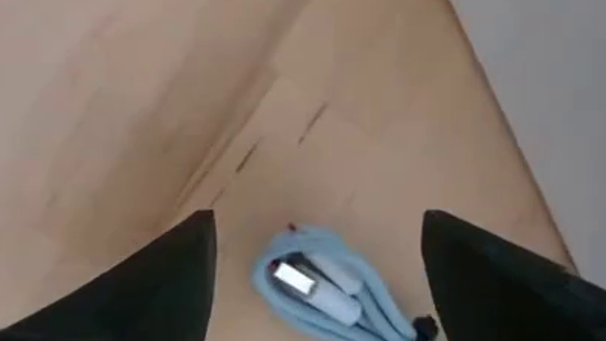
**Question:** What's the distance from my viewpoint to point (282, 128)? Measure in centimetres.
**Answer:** Point (282, 128) sits about 14.3 centimeters away.

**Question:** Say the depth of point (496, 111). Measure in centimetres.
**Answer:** It's roughly 16.0 centimeters from the lens.

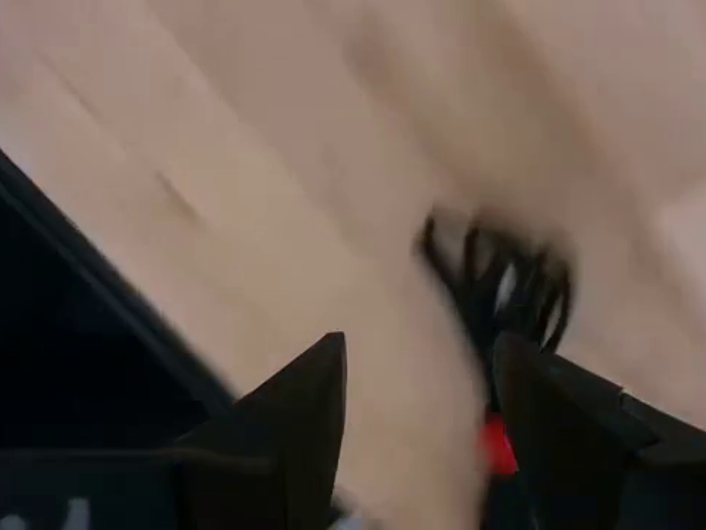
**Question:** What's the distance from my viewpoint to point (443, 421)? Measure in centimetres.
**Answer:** Point (443, 421) sits about 21.6 centimeters away.

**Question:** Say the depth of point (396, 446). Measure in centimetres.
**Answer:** It's roughly 22.9 centimeters from the lens.

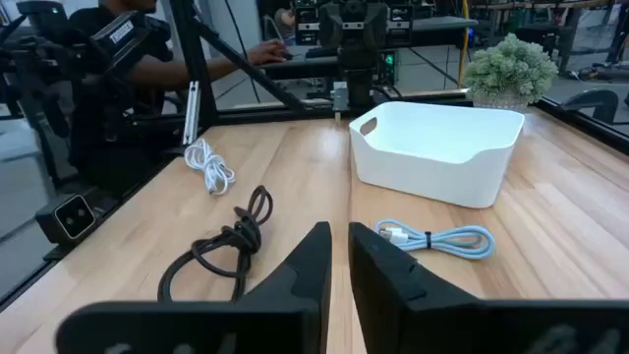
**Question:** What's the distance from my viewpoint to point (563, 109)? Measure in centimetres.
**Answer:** Point (563, 109) sits about 57.6 centimeters away.

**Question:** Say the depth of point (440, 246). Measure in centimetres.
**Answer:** It's roughly 31.4 centimeters from the lens.

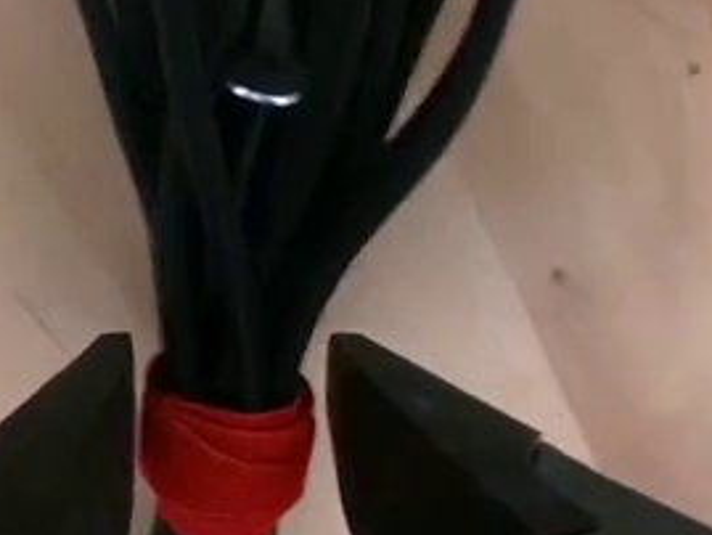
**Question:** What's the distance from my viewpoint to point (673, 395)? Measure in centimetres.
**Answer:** Point (673, 395) sits about 13.4 centimeters away.

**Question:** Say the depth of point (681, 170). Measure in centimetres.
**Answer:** It's roughly 11.6 centimeters from the lens.

